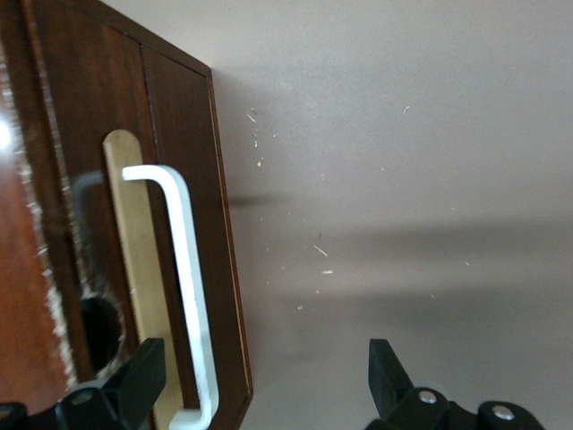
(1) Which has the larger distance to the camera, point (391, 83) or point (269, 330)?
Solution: Point (269, 330).
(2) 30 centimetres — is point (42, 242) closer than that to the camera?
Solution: Yes.
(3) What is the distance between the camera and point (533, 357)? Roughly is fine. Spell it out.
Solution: Thirty-two centimetres.
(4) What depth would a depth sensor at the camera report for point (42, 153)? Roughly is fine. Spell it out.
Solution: Fourteen centimetres.
